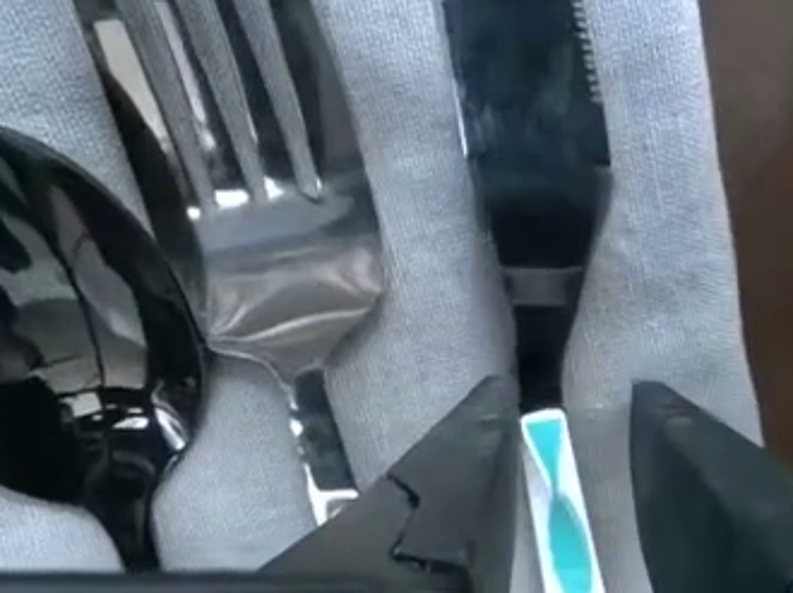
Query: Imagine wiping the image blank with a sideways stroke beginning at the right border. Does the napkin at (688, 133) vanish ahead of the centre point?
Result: yes
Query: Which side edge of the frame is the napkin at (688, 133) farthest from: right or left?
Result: left
